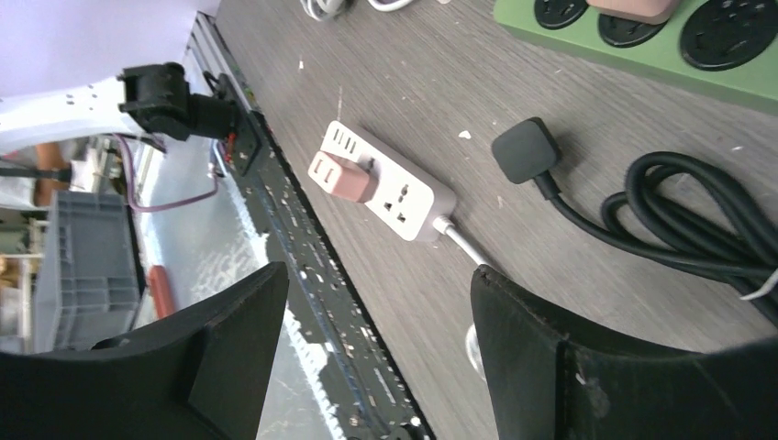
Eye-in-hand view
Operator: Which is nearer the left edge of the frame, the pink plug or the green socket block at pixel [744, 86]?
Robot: the pink plug
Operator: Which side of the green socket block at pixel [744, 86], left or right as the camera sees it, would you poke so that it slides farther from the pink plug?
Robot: left
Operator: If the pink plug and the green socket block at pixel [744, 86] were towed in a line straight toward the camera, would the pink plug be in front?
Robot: no
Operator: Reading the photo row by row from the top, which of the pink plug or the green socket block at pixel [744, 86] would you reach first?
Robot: the green socket block
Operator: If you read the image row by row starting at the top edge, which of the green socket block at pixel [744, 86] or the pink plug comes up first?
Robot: the green socket block
